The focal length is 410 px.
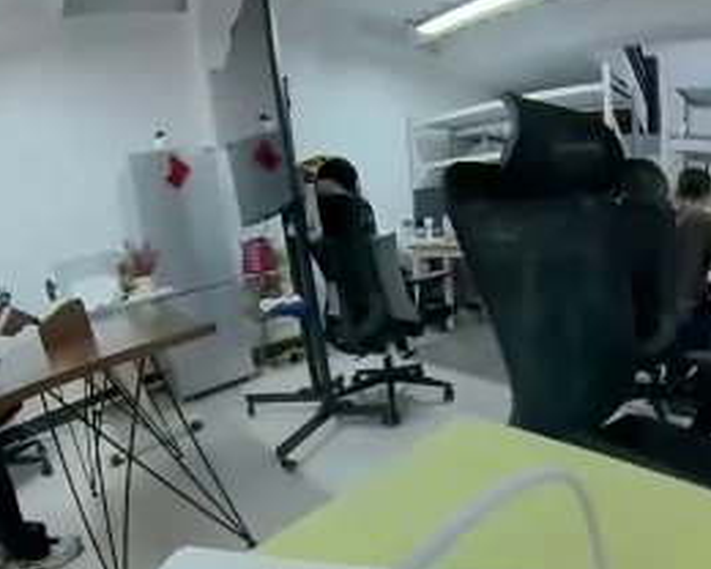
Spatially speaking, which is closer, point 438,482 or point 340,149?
point 438,482

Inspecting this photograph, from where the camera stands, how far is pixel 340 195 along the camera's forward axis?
177.9 centimetres

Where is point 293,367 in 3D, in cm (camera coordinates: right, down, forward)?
(-43.9, 56.5, 287.7)

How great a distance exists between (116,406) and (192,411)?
0.676 meters

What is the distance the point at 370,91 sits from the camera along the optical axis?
149.69 inches

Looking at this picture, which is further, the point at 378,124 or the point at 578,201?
the point at 378,124

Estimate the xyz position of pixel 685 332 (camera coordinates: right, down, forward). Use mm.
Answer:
(1328, 99, 1394)

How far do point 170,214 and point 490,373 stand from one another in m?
2.104

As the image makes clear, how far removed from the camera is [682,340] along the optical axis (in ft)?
4.539

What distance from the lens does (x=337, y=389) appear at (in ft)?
6.869

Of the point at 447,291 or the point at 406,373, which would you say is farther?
the point at 447,291

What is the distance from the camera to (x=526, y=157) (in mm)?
660

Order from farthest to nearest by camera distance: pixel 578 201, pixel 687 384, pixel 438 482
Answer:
pixel 687 384 > pixel 578 201 > pixel 438 482

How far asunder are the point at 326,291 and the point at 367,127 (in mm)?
2297

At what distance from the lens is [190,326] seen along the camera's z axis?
1.044 m

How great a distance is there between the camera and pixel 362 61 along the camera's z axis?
147.51 inches

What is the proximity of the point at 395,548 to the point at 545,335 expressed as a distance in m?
0.569

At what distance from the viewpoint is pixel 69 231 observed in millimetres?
2579

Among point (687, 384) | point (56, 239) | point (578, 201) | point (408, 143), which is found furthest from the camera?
point (408, 143)

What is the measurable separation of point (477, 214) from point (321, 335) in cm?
127.6

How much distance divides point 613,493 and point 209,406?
2485 mm

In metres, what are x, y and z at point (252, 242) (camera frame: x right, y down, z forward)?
(-0.644, -0.280, 2.728)

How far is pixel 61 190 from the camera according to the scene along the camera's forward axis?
2.553 meters
